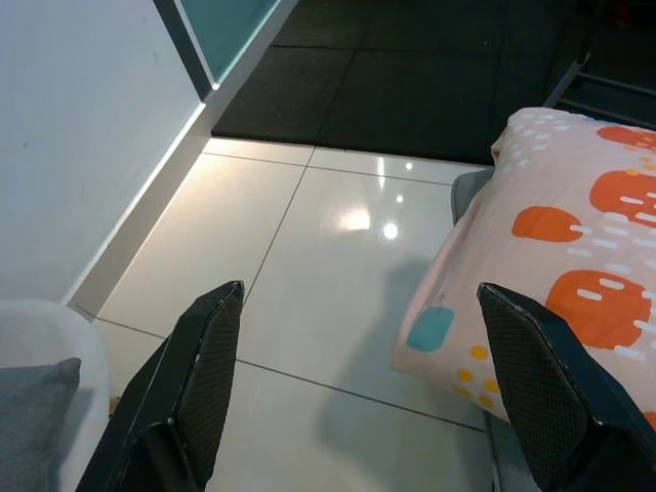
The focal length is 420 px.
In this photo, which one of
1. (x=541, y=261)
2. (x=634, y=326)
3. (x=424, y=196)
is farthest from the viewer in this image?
(x=424, y=196)

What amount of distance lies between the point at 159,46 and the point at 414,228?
30.31 inches

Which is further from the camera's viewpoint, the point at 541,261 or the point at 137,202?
the point at 137,202

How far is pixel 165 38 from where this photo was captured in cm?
102.4

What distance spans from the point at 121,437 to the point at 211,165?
1217mm

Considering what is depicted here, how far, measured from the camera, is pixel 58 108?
0.834m

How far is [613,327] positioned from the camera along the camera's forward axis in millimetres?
336

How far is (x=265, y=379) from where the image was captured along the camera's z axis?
2.855 feet

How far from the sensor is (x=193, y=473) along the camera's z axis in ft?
0.236

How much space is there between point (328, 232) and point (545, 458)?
949mm

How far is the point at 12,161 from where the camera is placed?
0.783 metres

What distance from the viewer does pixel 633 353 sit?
32.4 centimetres

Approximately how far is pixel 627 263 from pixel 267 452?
2.326 ft

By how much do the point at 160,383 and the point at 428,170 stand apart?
1.058 m

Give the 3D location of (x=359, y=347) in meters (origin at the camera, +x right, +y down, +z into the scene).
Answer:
(0.054, 0.221, 0.872)

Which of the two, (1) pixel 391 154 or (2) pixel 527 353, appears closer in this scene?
(2) pixel 527 353

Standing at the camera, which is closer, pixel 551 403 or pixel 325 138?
pixel 551 403

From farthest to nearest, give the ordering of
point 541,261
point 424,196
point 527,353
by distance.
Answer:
1. point 424,196
2. point 541,261
3. point 527,353

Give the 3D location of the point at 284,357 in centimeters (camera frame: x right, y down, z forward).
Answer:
(-10.5, 24.5, 88.7)

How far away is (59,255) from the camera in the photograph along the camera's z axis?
0.900 m

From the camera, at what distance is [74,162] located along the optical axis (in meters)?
0.887

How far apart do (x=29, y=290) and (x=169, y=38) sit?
677 mm

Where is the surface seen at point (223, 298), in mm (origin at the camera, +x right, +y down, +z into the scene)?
(-26, 13, 97)
